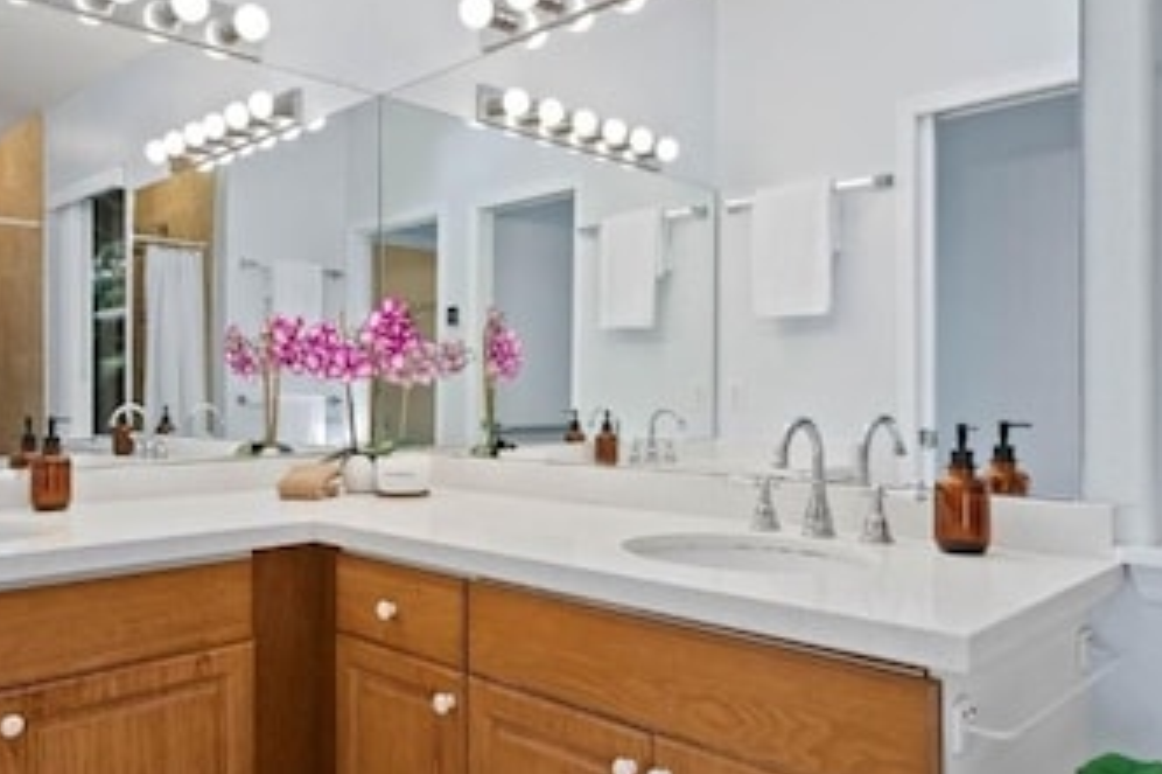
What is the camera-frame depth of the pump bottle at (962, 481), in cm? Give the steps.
Edge pixels: (962, 423), (962, 554)
Physical span parallel to the image plane ~ 20.7 cm
Span in pixels = 554 - 423 = 131 px
Focal length ~ 1030 px
Depth = focal length * physical span / span in pixels = 1030 * 20.7 / 131 = 162.8 cm
